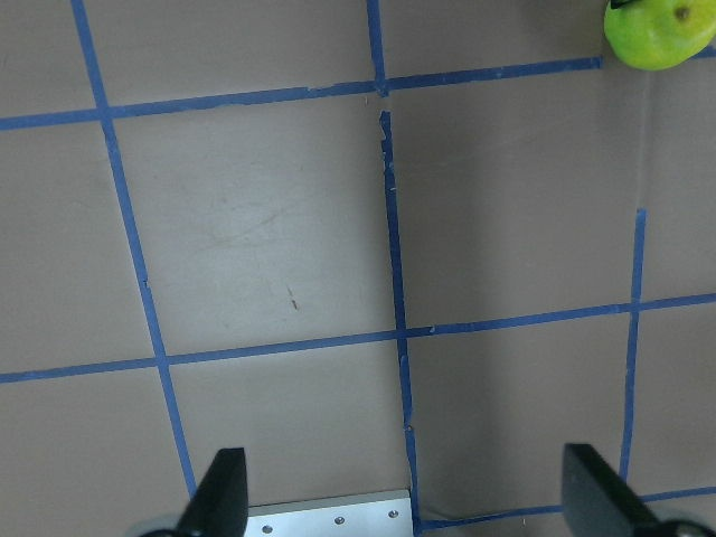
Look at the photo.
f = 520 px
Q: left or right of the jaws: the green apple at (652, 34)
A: The lateral correction needed for the green apple at (652, 34) is to the right.
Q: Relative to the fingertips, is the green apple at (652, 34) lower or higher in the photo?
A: In the photo, the green apple at (652, 34) appears higher than the fingertips.
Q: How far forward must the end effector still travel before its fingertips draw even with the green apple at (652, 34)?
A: Ignoring sideways offset, the green apple at (652, 34) is ahead of the fingertips along the approach axis by 25.6 centimeters.
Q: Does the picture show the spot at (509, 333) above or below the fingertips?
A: In the picture, the spot at (509, 333) is above the fingertips.
